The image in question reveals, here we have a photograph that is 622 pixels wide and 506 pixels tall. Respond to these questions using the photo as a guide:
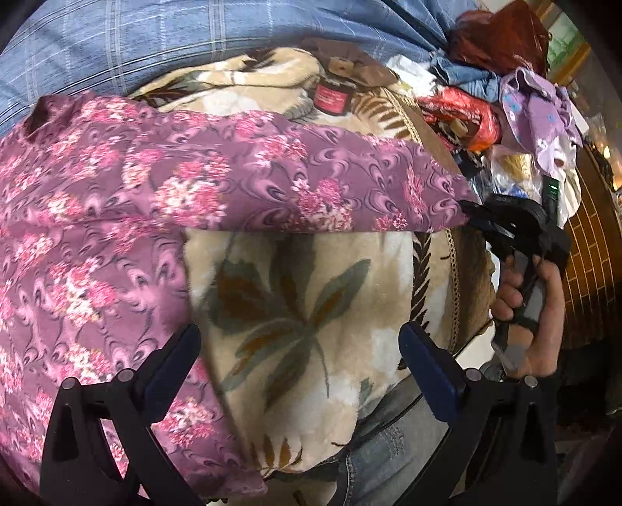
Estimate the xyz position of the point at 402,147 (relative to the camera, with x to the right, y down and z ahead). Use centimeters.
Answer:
(12.3, -13.0, 25.0)

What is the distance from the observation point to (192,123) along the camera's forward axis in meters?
0.195

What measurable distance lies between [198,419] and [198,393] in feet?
0.085

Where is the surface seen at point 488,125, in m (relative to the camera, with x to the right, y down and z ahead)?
(0.389, -0.268, 0.327)

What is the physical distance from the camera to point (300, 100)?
1.003 feet

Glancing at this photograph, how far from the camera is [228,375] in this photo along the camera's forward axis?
0.168 meters

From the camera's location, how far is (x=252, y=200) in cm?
17.6

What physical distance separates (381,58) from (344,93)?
0.639 ft

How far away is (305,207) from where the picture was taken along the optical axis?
0.632ft

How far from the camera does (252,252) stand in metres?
0.196

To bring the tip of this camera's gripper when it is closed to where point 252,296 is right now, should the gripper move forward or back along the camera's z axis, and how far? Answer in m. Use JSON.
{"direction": "forward", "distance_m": 0.058}

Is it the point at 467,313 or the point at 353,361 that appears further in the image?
the point at 467,313

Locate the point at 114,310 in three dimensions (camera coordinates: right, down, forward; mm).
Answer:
(-146, 43, 143)

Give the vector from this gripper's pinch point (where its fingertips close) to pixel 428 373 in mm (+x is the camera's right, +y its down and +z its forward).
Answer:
(51, 13, -52)

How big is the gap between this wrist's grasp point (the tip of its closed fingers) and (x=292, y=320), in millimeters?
70

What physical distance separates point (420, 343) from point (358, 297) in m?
0.127

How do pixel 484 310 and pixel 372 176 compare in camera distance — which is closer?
pixel 372 176

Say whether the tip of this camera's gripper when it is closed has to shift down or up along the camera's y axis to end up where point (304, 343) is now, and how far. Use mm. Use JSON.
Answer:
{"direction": "down", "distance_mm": 40}

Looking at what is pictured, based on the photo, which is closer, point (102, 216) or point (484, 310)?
point (102, 216)

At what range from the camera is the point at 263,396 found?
0.174 m

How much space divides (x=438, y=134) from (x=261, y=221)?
0.404 m

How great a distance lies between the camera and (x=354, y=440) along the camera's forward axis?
0.640 ft

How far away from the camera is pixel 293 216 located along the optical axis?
0.187 metres

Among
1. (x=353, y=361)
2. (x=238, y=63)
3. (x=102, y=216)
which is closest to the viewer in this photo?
(x=102, y=216)

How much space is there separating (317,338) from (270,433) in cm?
10.2

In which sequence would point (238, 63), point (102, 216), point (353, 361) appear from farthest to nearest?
point (238, 63) > point (353, 361) > point (102, 216)

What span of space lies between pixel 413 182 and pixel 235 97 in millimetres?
249
